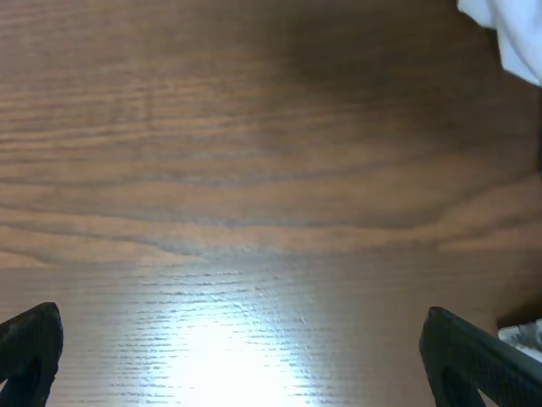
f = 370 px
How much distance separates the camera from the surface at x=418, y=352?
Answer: 8.8 in.
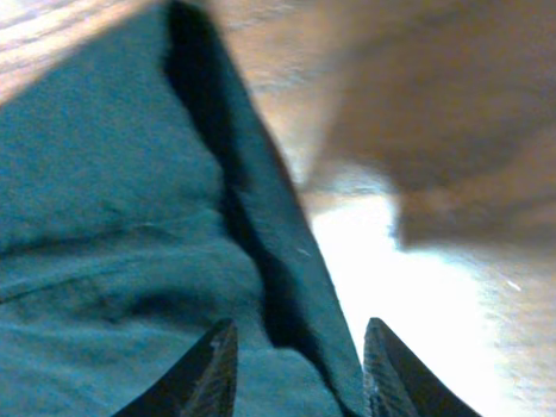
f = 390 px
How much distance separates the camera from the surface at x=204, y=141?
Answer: 4.7 in.
